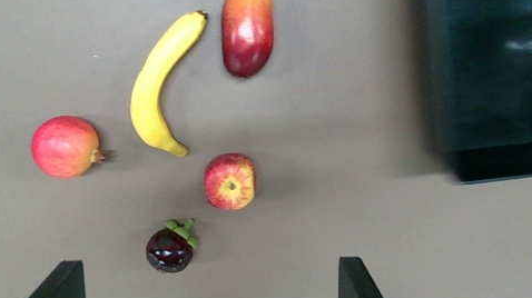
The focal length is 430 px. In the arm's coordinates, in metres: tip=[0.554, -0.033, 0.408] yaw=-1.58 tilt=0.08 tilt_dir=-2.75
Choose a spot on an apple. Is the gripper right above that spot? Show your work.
Apple: pixel (229, 174)
Spot straight below the gripper: (224, 102)
Gap right in the image: about 0.006 m
Gap up in the image: about -0.080 m
Image right, in the arm's axes = (cos(yaw), sin(yaw)) = (cos(-1.58), sin(-1.58)) = (-0.009, -1.000)
Image up, in the arm's axes = (-sin(yaw), cos(yaw)) = (1.000, -0.009)
Move = gap right * image right + gap up * image up = 0.006 * (-0.009, -1.000) + (-0.080) * (1.000, -0.009) = (-0.080, -0.005) m
Target = tip + move = (0.554, -0.033) + (-0.080, -0.005) = (0.474, -0.038) m
Length of the move = sqrt((-0.080)^2 + (-0.005)^2) = 0.080 m
Lined up (within 0.02 m)? 0.080 >= 0.02, so no
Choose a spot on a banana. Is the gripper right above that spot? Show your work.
Banana: pixel (150, 123)
Spot straight below the gripper: (224, 102)
Gap right in the image: about -0.092 m
Gap up in the image: about -0.019 m
Image right, in the arm's axes = (cos(yaw), sin(yaw)) = (cos(-1.58), sin(-1.58)) = (-0.009, -1.000)
Image up, in the arm's axes = (-sin(yaw), cos(yaw)) = (1.000, -0.009)
Move = gap right * image right + gap up * image up = -0.092 * (-0.009, -1.000) + (-0.019) * (1.000, -0.009) = (-0.018, 0.092) m
Target = tip + move = (0.554, -0.033) + (-0.018, 0.092) = (0.536, 0.059) m
Length of the move = sqrt((-0.018)^2 + 0.092^2) = 0.094 m
Lined up (within 0.02 m)? 0.094 >= 0.02, so no
